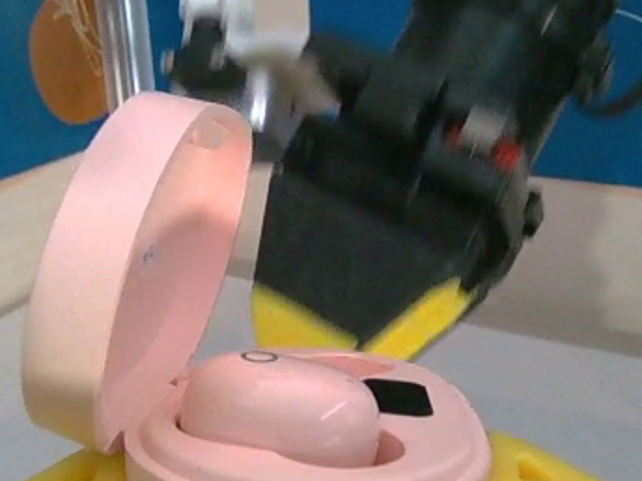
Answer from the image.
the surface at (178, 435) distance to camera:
72 millimeters.
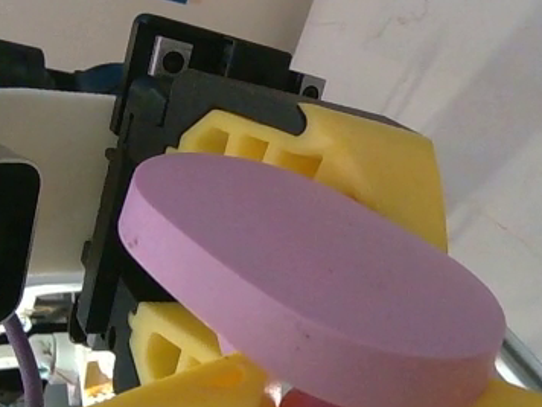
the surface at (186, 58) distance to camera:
164 millimeters.
